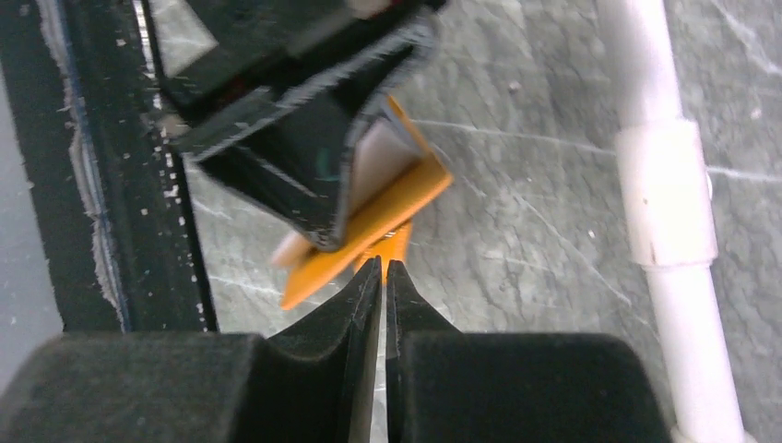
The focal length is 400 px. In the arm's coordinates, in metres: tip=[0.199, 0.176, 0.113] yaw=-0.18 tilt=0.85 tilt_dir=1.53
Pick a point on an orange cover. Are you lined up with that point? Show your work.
Orange cover: pixel (386, 214)
Going straight down, the gripper lands at: (415, 244)
Error right in the picture ≈ -0.006 m
Error up in the picture ≈ 0.020 m
Picture right, in the arm's axes = (cos(yaw), sin(yaw)) = (cos(-0.18), sin(-0.18)) = (0.984, -0.179)
Picture up, in the arm's axes = (-sin(yaw), cos(yaw)) = (0.179, 0.984)
Move = error right · picture right + error up · picture up = -0.006 · (0.984, -0.179) + 0.020 · (0.179, 0.984) = (-0.002, 0.021) m
Goal = tip + move = (0.199, 0.176) + (-0.002, 0.021) = (0.197, 0.197) m
Length of the move = √((-0.002)² + 0.021²) = 0.021 m
Lined up (within 0.02 m)? 0.021 ≥ 0.02, so no
